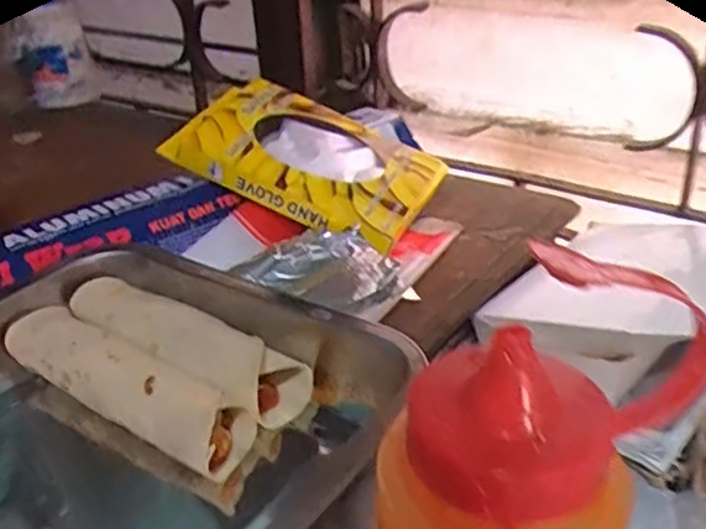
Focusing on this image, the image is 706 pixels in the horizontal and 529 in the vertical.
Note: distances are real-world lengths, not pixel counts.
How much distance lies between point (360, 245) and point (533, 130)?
0.923 feet

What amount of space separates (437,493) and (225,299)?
0.231 m

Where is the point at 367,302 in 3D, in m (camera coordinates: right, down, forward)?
(0.009, 0.023, 0.447)

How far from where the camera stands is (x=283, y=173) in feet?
1.678

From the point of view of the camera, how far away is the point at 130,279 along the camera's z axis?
17.62 inches

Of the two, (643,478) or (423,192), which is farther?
(423,192)

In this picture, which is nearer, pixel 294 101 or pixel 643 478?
pixel 643 478

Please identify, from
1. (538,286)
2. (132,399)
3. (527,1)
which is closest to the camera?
(132,399)

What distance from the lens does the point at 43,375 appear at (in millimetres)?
395

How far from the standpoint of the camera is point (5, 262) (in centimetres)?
43.8

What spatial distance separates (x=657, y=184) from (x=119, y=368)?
19.61 inches

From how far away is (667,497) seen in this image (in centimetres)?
42.7

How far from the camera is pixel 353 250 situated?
486mm

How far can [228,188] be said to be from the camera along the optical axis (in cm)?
52.4

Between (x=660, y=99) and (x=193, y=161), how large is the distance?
0.393m

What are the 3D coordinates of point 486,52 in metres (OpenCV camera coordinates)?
(0.129, -0.205, 0.697)

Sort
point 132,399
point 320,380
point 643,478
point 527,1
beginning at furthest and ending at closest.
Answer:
point 527,1, point 643,478, point 320,380, point 132,399

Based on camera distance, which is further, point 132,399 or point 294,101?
point 294,101

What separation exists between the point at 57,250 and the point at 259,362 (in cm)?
18.3

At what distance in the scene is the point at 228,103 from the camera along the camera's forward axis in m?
0.561

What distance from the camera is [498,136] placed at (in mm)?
705

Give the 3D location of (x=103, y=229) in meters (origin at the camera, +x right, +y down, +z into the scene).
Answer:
(-0.171, -0.024, 0.495)

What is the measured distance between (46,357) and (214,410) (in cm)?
11.7
